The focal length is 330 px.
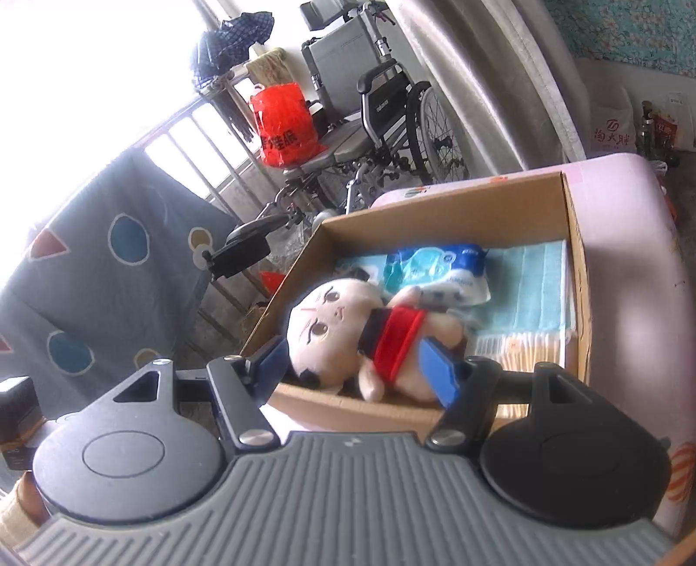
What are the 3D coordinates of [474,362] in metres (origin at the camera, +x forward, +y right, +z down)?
(0.098, 0.040, 0.028)

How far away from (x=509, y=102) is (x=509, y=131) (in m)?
0.11

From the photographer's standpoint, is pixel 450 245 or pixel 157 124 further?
pixel 157 124

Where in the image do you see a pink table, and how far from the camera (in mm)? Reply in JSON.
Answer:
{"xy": [627, 261], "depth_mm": 315}

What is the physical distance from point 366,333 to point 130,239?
4.388 feet

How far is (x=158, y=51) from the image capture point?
1.34 meters

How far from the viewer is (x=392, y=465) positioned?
56 millimetres

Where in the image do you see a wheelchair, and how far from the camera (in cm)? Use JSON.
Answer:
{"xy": [383, 109], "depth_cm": 115.8}

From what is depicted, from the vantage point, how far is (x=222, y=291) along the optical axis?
5.245ft

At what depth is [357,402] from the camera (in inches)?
10.62

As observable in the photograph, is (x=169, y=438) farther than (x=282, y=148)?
No

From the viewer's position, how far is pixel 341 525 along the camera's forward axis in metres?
0.04

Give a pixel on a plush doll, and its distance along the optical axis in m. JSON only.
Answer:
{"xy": [331, 331], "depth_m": 0.384}

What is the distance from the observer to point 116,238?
116.8 cm

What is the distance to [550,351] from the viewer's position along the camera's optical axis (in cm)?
30.0

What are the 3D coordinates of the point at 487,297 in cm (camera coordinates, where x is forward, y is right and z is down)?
(38.1, 17.1, 2.6)

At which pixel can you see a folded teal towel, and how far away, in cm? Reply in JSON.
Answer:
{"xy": [531, 283], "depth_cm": 36.7}

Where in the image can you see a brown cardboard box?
(577, 270)

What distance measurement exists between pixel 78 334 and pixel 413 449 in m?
1.56

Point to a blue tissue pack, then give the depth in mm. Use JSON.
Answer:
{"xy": [435, 266], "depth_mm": 427}

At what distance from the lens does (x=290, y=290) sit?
1.628ft

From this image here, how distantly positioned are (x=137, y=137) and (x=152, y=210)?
0.43m

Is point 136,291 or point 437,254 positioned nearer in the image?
point 437,254
